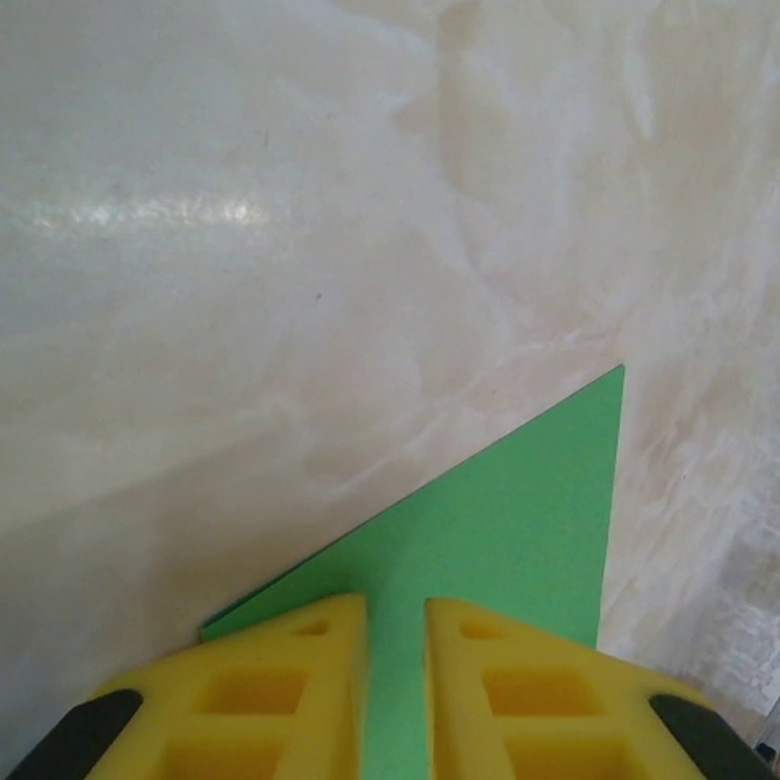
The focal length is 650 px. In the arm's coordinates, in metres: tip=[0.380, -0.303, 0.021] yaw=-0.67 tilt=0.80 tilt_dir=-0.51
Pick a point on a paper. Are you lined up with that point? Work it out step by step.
Paper: pixel (530, 519)
Where the gripper would land if lowered straight down: (376, 616)
Gap right in the image ≈ 0.039 m
Gap up in the image ≈ 0.000 m
Image right, in the arm's axes = (cos(yaw), sin(yaw)) = (cos(-0.67), sin(-0.67)) = (0.784, -0.621)
Image up, in the arm's axes = (-sin(yaw), cos(yaw)) = (0.621, 0.784)
Move = gap right × image right + gap up × image up = 0.039 × (0.784, -0.621) + 0.000 × (0.621, 0.784) = (0.031, -0.024) m
Target = tip + move = (0.380, -0.303) + (0.031, -0.024) = (0.411, -0.327) m
Length of the move = √(0.031² + (-0.024)²) = 0.039 m
Lined up (within 0.02 m)? 0.039 ≥ 0.02, so no
